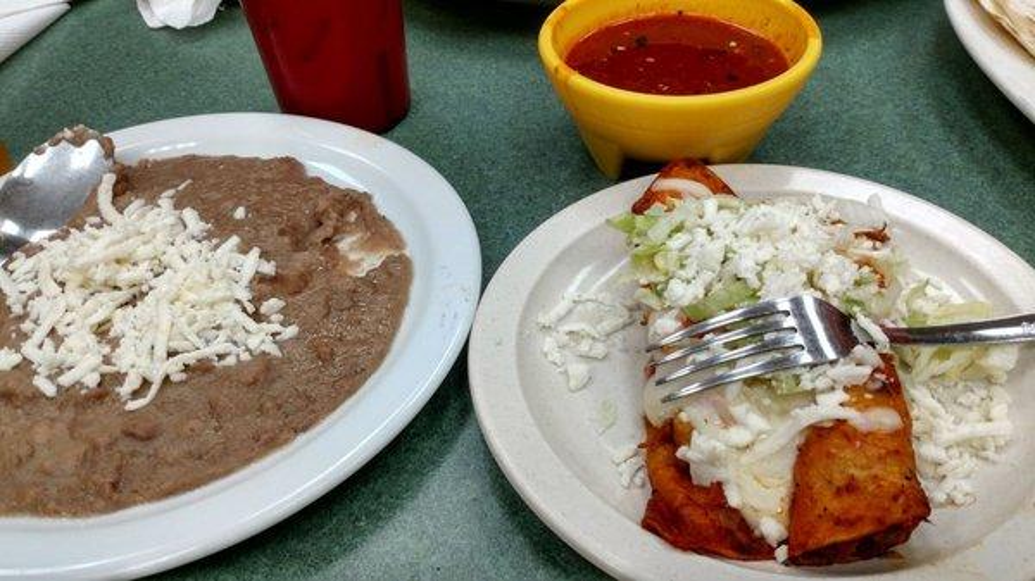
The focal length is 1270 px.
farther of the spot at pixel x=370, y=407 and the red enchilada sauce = red enchilada sauce
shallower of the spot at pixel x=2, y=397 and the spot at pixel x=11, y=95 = spot at pixel x=2, y=397
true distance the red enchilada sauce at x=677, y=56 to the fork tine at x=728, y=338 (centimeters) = 16
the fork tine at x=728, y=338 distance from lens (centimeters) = 40
